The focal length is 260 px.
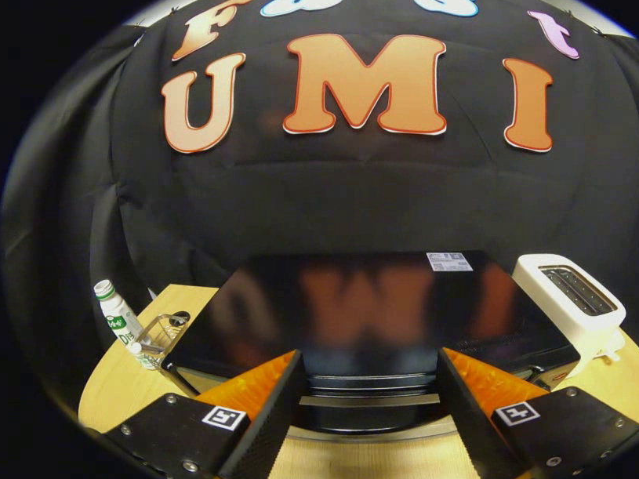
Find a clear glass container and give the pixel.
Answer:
(162, 335)

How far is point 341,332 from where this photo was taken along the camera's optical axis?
0.171 m

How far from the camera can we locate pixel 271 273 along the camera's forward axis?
0.264 metres

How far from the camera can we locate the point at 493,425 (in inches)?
1.91

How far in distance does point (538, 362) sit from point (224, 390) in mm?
188

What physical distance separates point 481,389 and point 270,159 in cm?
56.4

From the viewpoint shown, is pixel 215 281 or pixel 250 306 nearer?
pixel 250 306

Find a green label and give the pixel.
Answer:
[118, 322]

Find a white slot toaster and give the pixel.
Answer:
(574, 303)

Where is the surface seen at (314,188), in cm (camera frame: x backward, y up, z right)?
(-54.3, 12.5, -1.4)

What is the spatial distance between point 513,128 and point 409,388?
0.616m

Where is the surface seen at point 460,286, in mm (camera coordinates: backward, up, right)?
(-204, -49, 127)

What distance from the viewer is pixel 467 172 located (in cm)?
46.6

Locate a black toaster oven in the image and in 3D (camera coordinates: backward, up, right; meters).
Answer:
(367, 313), at (-0.188, -0.065, 0.036)

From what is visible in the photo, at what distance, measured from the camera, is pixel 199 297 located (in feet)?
1.787

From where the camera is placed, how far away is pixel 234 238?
2.098ft

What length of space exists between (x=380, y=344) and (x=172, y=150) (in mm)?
711

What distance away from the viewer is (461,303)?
0.182 m

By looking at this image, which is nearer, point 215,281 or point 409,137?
point 409,137

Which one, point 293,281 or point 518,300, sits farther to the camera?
point 293,281

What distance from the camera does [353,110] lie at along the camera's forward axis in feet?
1.506
